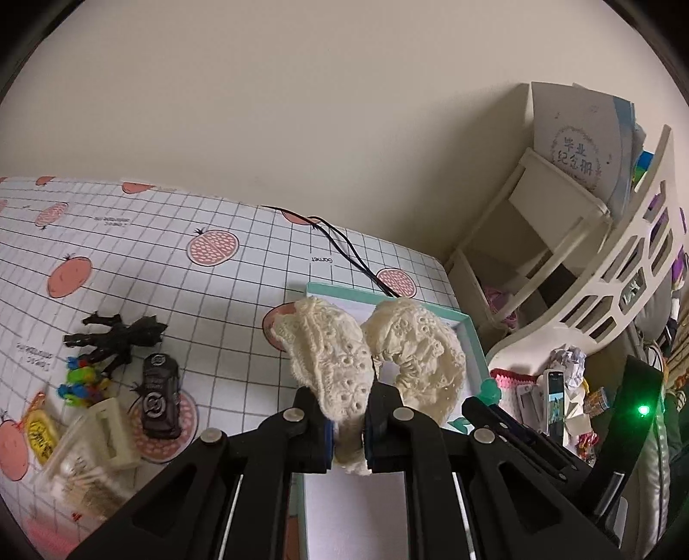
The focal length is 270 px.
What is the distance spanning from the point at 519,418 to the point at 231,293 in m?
0.438

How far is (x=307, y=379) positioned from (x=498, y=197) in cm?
52.8

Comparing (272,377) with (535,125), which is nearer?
(272,377)

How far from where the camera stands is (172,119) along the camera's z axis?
0.298m

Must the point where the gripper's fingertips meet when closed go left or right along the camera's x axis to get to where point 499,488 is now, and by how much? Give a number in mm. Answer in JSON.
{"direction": "right", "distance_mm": 38}

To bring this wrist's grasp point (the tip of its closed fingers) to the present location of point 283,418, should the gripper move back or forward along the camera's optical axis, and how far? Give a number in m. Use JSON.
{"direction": "back", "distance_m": 0.053}

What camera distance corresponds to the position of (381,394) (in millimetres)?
91

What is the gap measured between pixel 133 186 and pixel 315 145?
0.315 metres

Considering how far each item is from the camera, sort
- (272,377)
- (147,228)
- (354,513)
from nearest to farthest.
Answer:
1. (354,513)
2. (272,377)
3. (147,228)

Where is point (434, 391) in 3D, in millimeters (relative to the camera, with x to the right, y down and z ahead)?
(43, 45, 115)

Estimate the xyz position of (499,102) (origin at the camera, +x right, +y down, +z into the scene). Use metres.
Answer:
(0.270, -0.336, 0.305)

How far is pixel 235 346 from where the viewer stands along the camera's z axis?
0.230 meters

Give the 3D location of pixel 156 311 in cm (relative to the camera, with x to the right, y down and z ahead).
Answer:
(-18.5, 1.5, 21.4)

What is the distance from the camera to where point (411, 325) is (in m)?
0.111

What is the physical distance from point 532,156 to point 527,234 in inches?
8.36

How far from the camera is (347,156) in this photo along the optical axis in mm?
397

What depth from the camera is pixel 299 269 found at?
1.071 ft

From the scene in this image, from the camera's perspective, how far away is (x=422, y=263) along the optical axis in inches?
17.58

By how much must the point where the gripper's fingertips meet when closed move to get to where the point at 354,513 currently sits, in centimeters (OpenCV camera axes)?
(0.9, 14.5, 3.5)

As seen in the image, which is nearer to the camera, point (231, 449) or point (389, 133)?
point (231, 449)

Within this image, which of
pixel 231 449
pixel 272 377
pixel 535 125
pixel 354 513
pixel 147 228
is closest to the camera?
pixel 231 449

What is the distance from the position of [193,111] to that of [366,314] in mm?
419

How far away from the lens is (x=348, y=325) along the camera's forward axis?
100mm

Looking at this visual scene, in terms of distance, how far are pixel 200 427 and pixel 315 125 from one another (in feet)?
1.384

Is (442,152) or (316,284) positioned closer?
(316,284)

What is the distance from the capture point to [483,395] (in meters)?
0.189

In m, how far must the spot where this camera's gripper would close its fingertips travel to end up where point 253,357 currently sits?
0.132
